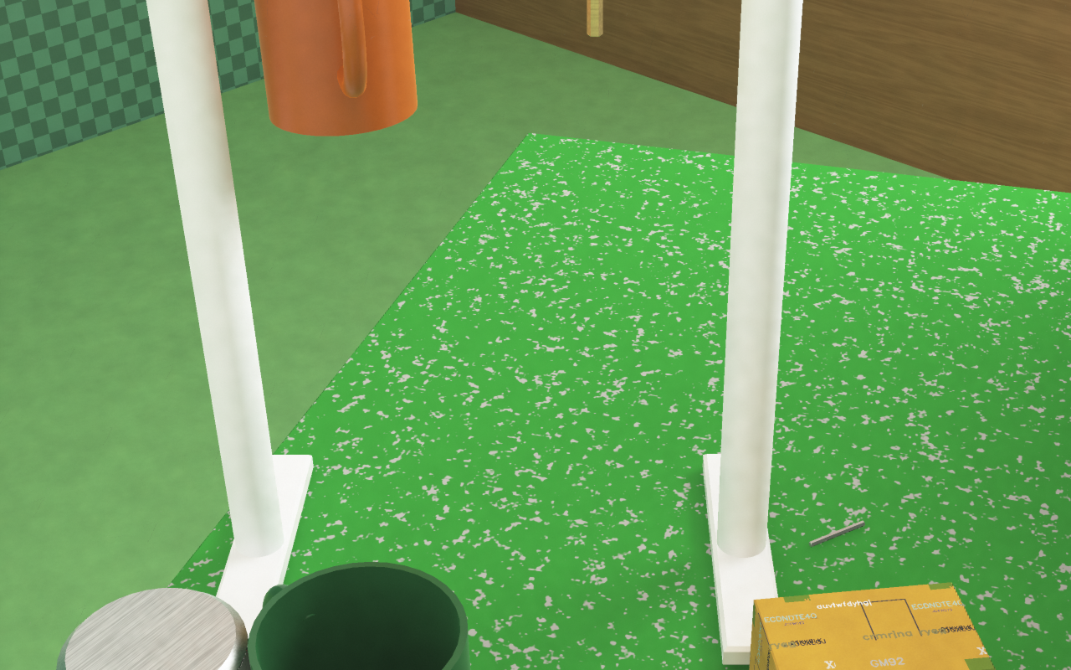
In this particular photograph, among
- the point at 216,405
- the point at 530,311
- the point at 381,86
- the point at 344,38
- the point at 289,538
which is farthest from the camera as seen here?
the point at 530,311

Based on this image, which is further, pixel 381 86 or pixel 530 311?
pixel 530 311

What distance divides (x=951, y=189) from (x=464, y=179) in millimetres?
2113

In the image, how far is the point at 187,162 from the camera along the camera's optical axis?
2.232ft

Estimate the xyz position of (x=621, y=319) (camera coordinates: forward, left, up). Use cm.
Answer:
(101.7, -5.7, 1.0)

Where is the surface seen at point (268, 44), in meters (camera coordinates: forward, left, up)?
(0.671, 0.117, 0.127)

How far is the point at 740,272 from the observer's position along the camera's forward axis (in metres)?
0.70

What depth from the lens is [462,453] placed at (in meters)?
0.89

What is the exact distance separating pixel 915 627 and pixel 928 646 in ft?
0.04

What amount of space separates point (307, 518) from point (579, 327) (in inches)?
9.88

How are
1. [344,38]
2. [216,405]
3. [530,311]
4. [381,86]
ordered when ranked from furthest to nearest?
1. [530,311]
2. [216,405]
3. [381,86]
4. [344,38]

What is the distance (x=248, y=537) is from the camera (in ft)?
2.60

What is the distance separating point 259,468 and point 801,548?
0.29m

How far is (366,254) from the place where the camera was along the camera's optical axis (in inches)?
116.02

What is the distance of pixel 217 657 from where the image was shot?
0.59 meters

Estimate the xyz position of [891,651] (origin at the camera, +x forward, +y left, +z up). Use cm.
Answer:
(67.3, -15.7, -13.9)

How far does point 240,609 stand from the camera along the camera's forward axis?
76.3cm

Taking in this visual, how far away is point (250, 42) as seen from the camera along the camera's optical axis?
366.3 cm

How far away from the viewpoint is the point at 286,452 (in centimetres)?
89.7

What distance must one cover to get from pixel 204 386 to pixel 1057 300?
5.867 feet

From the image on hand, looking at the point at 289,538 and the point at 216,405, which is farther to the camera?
the point at 289,538

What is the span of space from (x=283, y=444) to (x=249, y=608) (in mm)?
158
